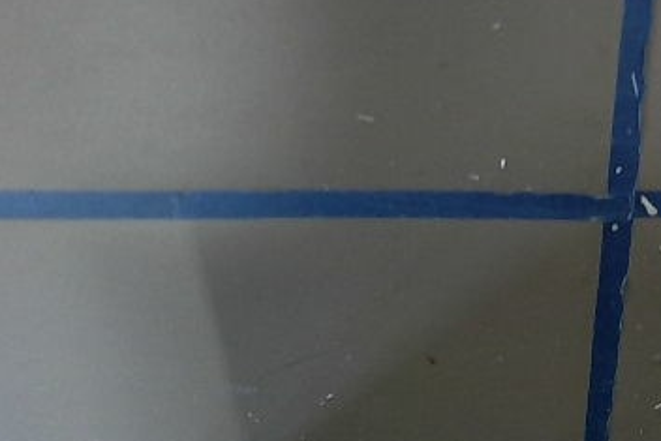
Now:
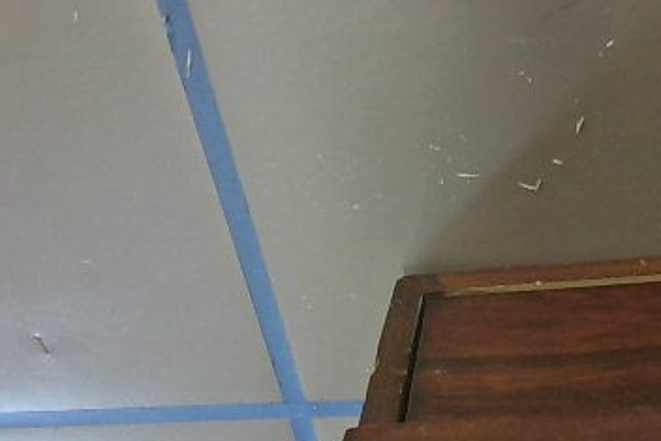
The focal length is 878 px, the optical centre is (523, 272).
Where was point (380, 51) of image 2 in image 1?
[114, 393]
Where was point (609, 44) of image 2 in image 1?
[329, 396]
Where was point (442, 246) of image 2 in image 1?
out of view
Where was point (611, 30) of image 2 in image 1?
[330, 386]
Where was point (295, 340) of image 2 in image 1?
out of view
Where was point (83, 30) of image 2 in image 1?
out of view
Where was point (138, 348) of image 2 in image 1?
out of view
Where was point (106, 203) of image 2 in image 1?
out of view
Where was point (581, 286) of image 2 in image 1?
out of view
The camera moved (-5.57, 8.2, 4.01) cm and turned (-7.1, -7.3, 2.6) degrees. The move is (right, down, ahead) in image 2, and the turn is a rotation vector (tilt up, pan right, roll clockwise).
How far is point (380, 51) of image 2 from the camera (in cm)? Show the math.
Match in image 1: (114, 393)
Lens distortion: small
Without the rotation = (114, 393) rotated by (7.1, 7.3, -2.6) degrees = (250, 295)
Shift in y = 295 - 51 = 244 px
Pixels from centre = 295 - 272 = 23 px
Depth = (focal length * move down - pixels from centre * move ahead) / shift = (878 * 8.2 - 23 * 4.01) / 244 = (7199.6 - 92.23) / 244 = 7107.37 / 244 = 29.1 cm
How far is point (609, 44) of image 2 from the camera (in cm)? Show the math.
Match in image 1: (329, 396)
Lens distortion: small
Without the rotation = (329, 396) rotated by (7.1, 7.3, -2.6) degrees = (448, 291)
Shift in y = 291 - 44 = 247 px
Pixels from centre = 291 - 272 = 19 px
Depth = (focal length * move down - pixels from centre * move ahead) / shift = (878 * 8.2 - 19 * 4.01) / 247 = (7199.6 - 76.19) / 247 = 7123.41 / 247 = 28.8 cm
